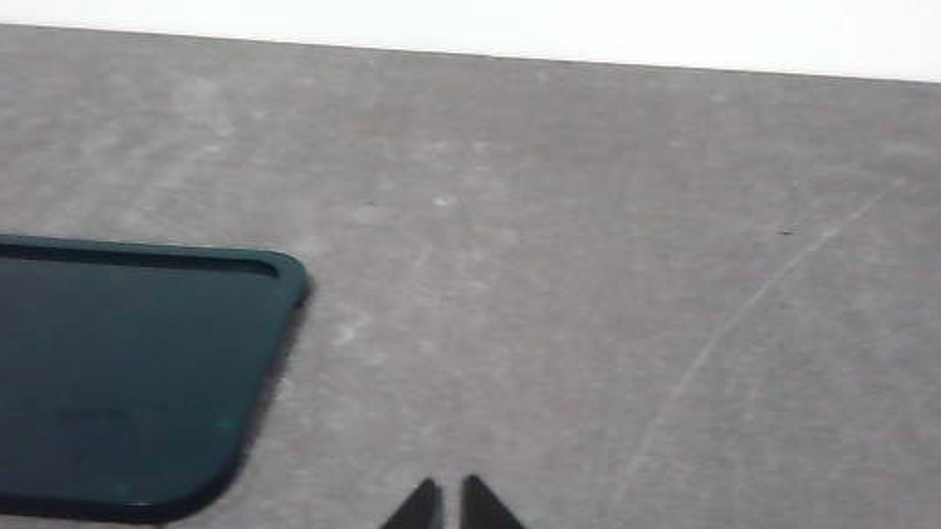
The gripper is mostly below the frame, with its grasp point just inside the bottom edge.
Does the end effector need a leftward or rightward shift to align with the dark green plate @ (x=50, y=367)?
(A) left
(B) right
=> A
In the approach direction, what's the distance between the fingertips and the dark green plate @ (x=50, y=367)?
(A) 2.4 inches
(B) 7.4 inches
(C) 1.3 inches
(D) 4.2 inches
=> B
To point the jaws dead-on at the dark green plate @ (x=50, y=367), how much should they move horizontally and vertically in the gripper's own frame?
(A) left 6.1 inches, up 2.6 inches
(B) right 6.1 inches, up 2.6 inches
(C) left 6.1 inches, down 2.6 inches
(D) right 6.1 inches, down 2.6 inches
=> C
